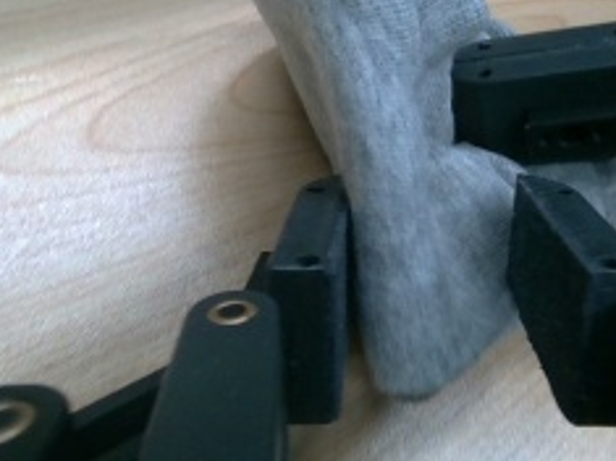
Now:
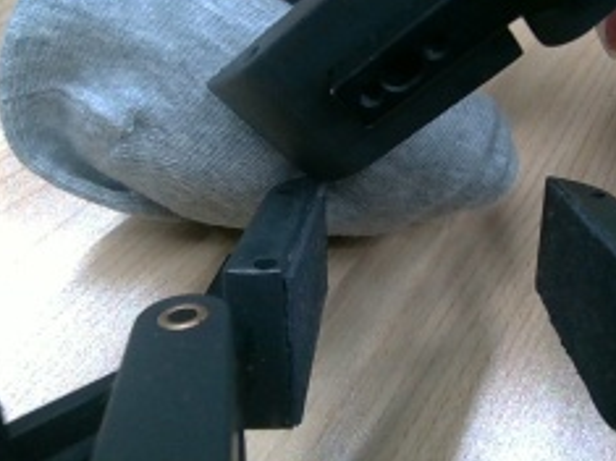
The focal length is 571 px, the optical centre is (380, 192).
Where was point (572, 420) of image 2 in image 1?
out of view
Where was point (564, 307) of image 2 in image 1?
on the gripper
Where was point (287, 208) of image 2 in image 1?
on the gripper
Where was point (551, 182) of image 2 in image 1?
on the gripper
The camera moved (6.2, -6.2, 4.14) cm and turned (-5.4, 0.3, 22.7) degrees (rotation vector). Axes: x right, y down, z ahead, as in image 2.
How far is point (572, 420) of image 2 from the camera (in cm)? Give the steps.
In image 1: out of view, so can't triangulate
Estimated depth ≈ 11.3 cm
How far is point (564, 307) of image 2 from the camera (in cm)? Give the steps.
In image 1: it moves with the camera, so can't triangulate
Estimated depth ≈ 8.9 cm
